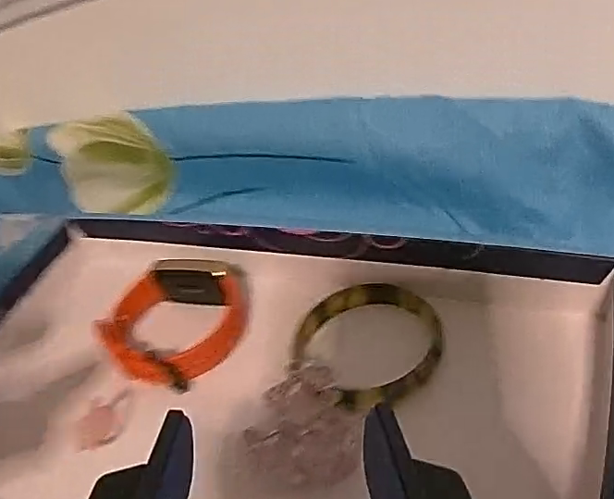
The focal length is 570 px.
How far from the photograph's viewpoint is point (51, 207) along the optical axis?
1.510 ft

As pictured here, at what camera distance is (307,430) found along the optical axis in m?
0.196

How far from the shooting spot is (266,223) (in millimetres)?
352

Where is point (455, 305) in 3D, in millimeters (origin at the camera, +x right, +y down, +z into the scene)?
(63, 23, 233)

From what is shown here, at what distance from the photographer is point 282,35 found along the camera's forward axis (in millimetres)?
312

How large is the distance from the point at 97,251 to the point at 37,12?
0.660ft

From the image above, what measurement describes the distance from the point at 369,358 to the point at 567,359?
8.0cm

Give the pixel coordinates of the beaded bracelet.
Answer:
(299, 430)

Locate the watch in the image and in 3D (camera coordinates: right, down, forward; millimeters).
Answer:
[177,324], at (-63, 36, 268)

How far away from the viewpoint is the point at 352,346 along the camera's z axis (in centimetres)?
23.2

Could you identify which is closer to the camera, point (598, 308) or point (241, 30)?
point (598, 308)

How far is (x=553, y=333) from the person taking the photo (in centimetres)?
21.1

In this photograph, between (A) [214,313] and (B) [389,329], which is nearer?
(B) [389,329]

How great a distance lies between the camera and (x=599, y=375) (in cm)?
18.4

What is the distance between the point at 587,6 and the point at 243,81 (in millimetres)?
208

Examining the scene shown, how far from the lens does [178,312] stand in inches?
10.78

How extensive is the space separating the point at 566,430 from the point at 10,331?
27.7 centimetres

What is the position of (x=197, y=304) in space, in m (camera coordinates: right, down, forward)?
(-0.053, 0.026, 0.273)

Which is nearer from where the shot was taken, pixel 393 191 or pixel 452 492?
pixel 452 492
